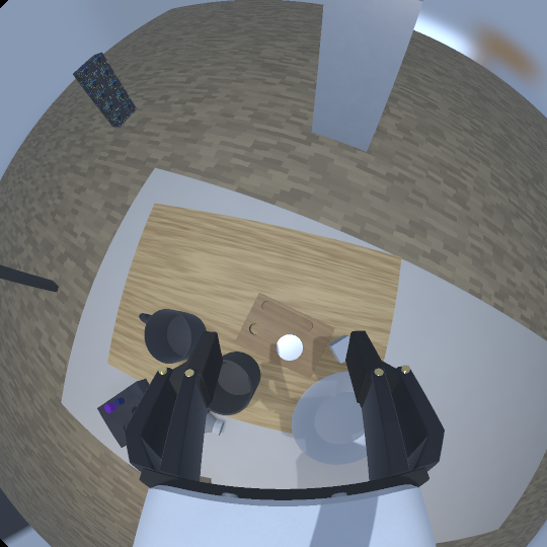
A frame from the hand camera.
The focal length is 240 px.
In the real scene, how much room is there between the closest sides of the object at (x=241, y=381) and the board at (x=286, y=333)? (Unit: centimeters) 1.2 cm
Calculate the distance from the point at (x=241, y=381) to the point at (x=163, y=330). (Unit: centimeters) 17.8 cm
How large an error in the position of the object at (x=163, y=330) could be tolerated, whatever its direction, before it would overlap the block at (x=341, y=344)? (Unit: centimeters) 22.5 cm
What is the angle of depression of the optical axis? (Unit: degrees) 77 degrees
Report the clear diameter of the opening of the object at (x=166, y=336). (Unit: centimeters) 8.8 cm
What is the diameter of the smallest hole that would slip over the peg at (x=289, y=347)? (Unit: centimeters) 4.5 cm
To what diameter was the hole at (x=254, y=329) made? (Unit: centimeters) 2.1 cm
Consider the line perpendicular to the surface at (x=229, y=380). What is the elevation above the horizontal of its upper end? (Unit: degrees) 90 degrees
